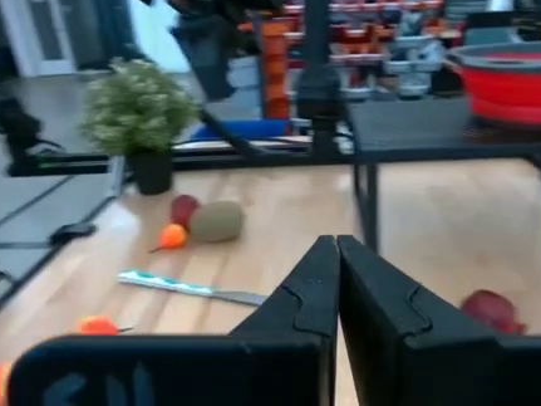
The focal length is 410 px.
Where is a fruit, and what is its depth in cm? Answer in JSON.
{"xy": [185, 204], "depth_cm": 56.3}
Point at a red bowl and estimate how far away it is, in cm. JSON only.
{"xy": [539, 83], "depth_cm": 40.3}
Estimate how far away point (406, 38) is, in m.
2.318
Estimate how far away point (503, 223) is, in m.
0.540
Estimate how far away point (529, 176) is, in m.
0.670
